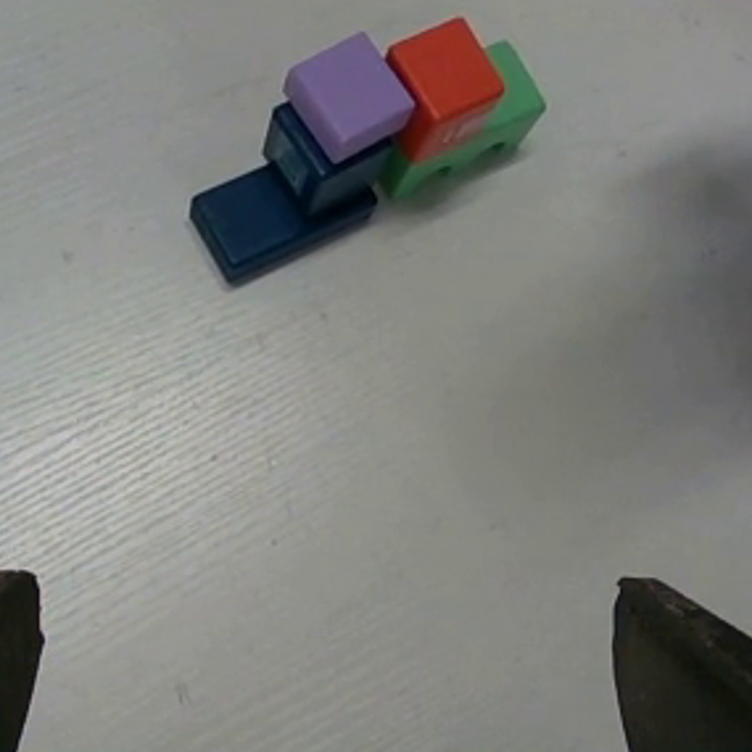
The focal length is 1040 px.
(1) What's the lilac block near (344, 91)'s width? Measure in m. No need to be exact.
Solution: ~0.03 metres
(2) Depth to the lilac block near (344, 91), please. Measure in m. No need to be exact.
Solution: ~0.32 metres
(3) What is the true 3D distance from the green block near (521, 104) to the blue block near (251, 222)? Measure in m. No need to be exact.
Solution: ~0.11 metres
